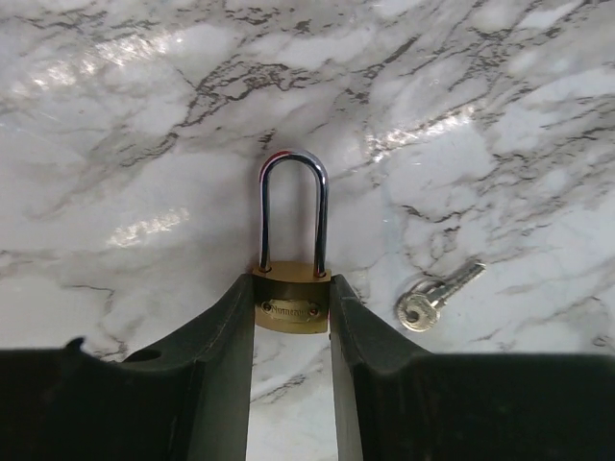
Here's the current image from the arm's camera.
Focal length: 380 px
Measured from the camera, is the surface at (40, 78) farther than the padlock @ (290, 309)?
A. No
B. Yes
A
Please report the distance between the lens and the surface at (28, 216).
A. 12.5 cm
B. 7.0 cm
A
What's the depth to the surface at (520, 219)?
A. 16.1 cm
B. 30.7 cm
A
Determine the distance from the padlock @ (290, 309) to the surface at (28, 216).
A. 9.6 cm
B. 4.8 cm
A
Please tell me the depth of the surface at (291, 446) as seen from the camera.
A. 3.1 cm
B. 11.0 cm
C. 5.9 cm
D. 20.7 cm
D
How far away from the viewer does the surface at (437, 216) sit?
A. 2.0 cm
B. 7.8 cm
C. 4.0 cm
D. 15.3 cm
D
